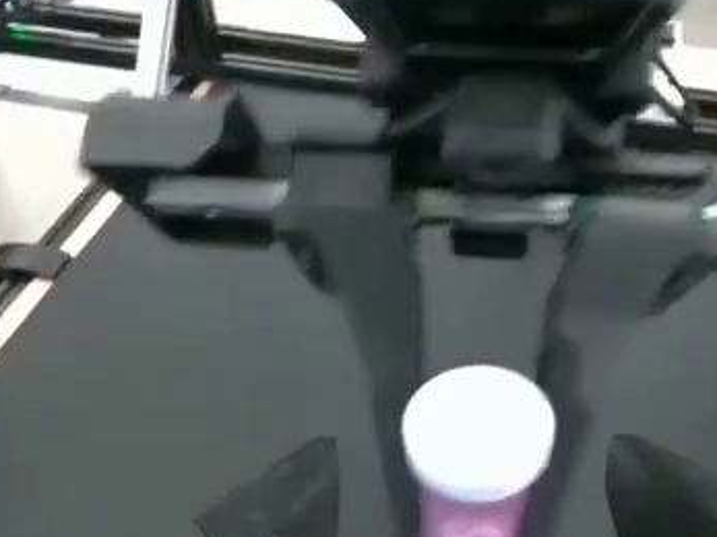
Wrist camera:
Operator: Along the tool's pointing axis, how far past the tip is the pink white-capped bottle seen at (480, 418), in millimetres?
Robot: 19mm
